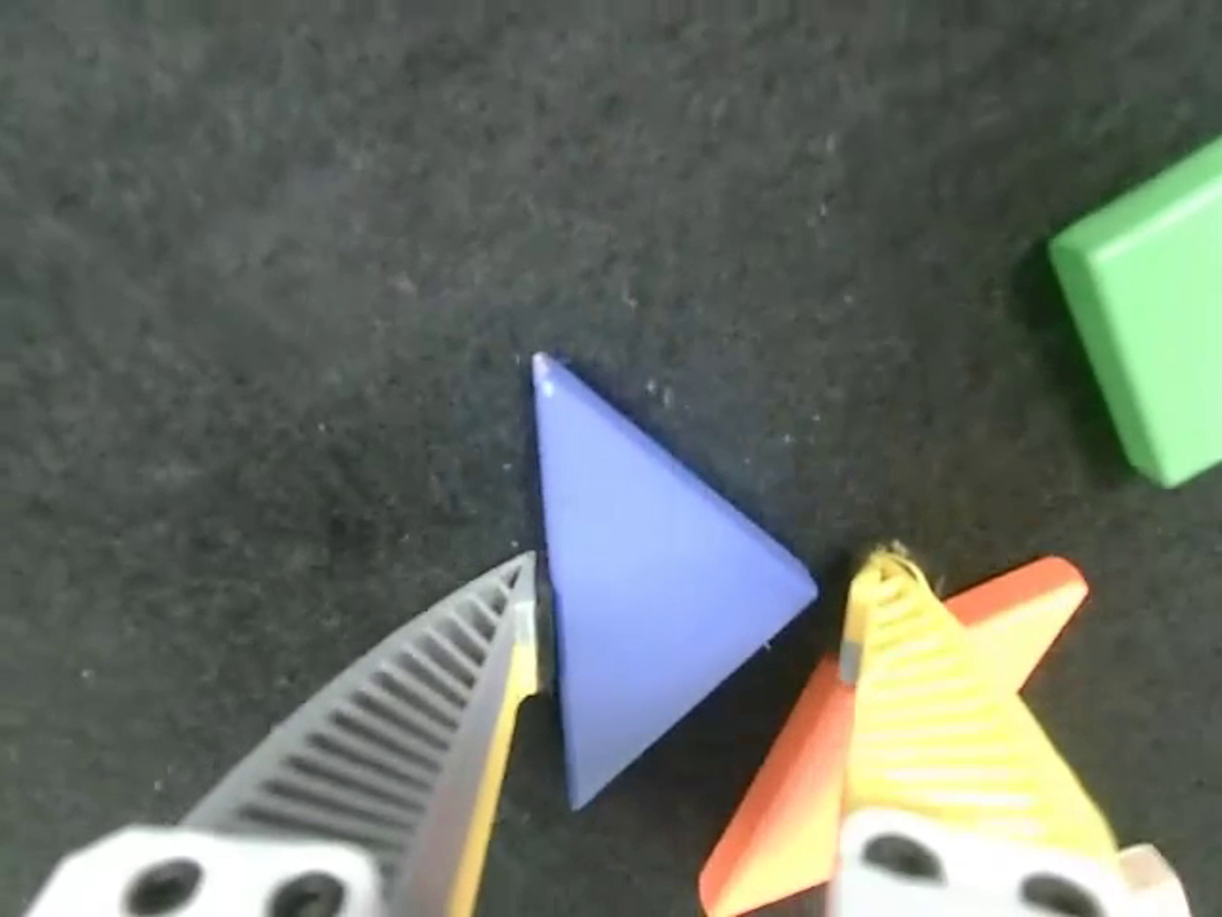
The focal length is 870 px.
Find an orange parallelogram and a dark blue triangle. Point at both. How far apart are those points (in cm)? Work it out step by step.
Orange parallelogram: at (774, 814), depth ≈ 12.3 cm
Dark blue triangle: at (642, 574), depth ≈ 10.7 cm
Offset in the image plane ≈ 4.1 cm
Depth offset = 12.3 − 10.7 = 1.6 cm
Straight-line distance = √(offset in the image plane² + depth offset²) = √(4.1² + 1.6²) = 4.4 cm
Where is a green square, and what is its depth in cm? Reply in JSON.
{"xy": [1158, 318], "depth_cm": 9.6}
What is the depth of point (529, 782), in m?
0.128
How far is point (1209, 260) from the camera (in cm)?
9.4
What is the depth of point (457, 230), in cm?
9.6
